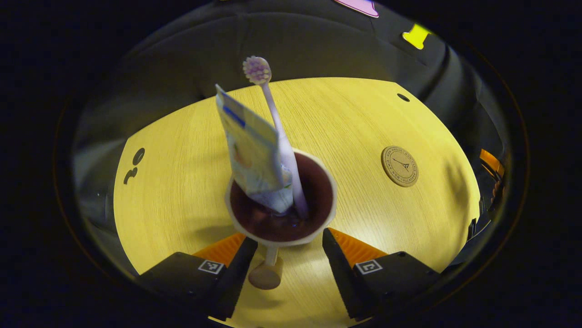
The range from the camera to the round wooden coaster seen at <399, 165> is 21.9 cm.
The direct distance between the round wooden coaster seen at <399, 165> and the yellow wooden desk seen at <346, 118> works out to 15.1 cm.
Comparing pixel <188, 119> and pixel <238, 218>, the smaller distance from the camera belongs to pixel <238, 218>.
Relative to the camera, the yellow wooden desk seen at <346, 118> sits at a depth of 26.6 cm.
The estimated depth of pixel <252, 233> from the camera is 8.7 cm.
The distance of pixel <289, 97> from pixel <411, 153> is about 30.5 cm.
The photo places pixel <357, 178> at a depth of 20.8 cm.
